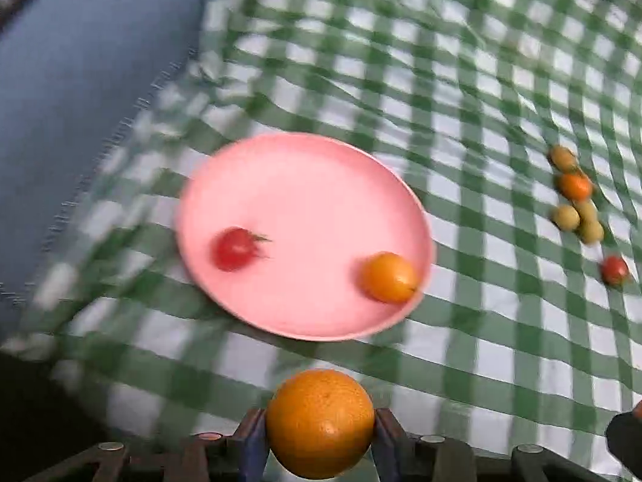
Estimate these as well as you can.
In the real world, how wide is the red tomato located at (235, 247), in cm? roughly 3.5 centimetres
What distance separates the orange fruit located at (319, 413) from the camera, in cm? roughly 13.1 centimetres
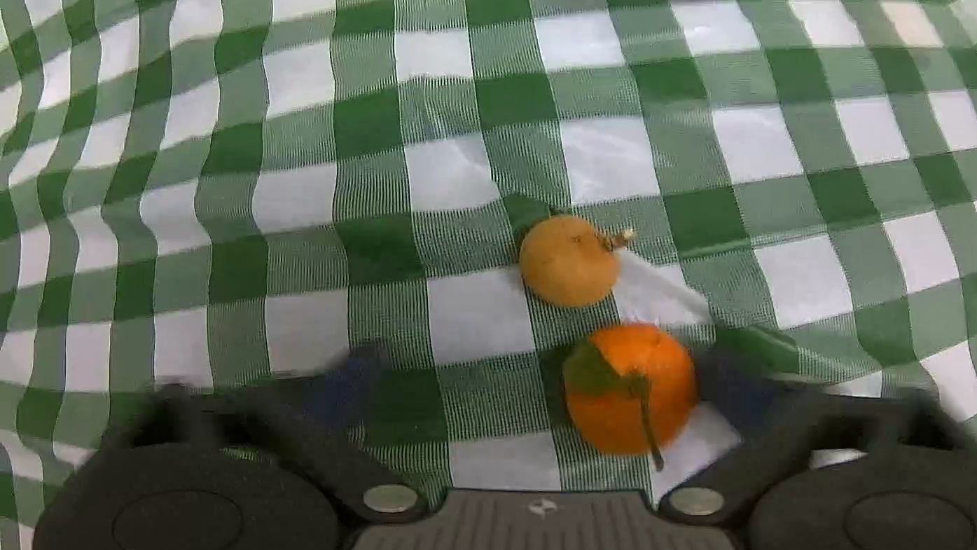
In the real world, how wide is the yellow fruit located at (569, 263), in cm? roughly 3.1 centimetres
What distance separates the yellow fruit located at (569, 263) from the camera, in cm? roughly 15.6 centimetres
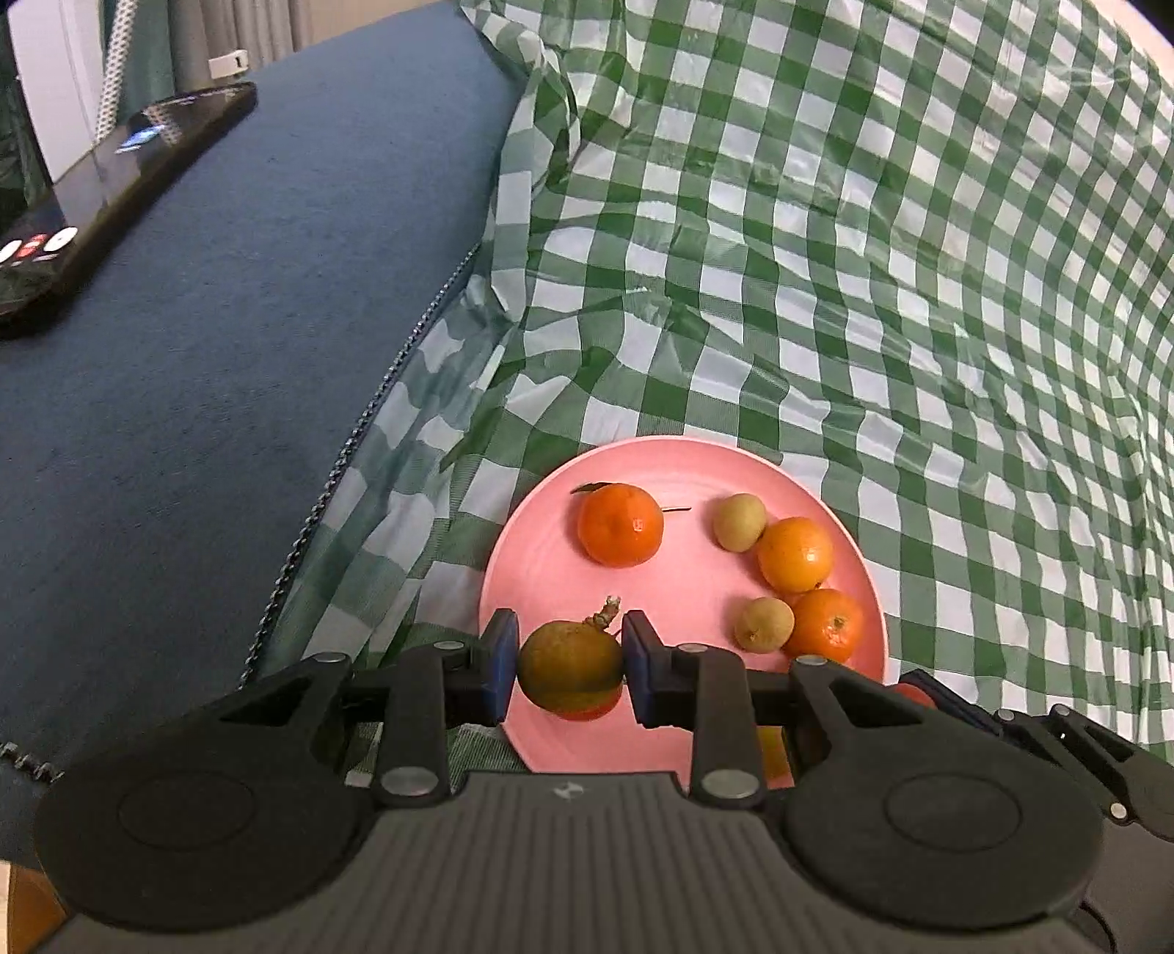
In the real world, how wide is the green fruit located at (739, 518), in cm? roughly 2.6 centimetres
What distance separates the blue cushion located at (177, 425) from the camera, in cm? roughly 13.4 centimetres
